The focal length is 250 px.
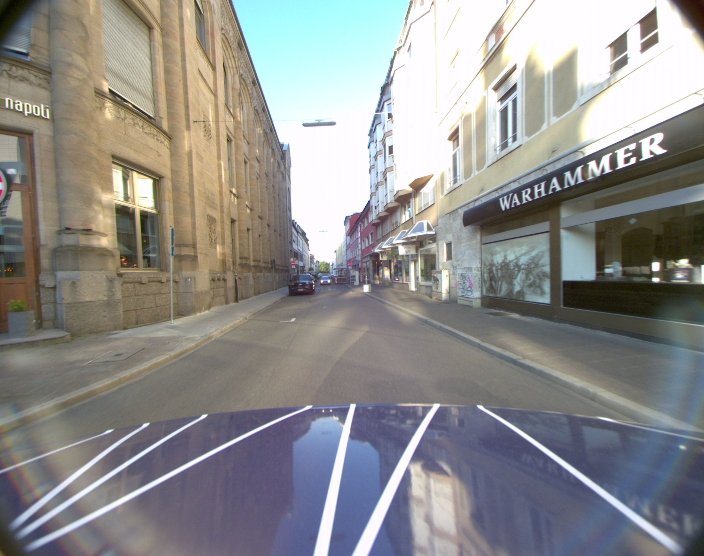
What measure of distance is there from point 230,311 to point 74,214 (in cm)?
623

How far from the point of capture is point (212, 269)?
12133 millimetres

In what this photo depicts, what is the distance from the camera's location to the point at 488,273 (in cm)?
886

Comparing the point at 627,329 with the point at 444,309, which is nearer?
the point at 627,329

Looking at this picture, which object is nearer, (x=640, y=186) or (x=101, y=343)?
(x=640, y=186)

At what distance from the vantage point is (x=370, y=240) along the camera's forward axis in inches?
1237

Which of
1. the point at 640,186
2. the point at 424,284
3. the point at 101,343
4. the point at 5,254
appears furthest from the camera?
the point at 424,284

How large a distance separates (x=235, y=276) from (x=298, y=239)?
42583mm

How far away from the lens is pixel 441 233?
12.2 m

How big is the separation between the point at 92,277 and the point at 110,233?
1584 millimetres

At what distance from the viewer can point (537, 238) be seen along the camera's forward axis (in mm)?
6789

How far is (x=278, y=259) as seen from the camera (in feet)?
101

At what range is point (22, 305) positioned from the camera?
20.8 ft

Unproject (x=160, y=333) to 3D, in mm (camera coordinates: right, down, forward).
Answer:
(-5787, 1590, 7411)

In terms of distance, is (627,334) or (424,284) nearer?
(627,334)

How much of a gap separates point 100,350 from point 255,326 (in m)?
3.78

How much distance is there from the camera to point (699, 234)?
7107 mm

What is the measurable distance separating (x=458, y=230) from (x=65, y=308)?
42.6 ft

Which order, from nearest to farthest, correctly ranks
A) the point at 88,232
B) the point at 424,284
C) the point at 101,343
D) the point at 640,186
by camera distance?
the point at 640,186 < the point at 101,343 < the point at 88,232 < the point at 424,284

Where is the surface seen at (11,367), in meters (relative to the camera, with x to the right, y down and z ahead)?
(-6.60, 1.68, 4.78)

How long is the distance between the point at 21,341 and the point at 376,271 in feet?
95.4

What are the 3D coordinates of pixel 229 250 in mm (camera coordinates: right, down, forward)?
(-6977, -1706, 13961)

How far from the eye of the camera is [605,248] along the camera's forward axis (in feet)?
32.9
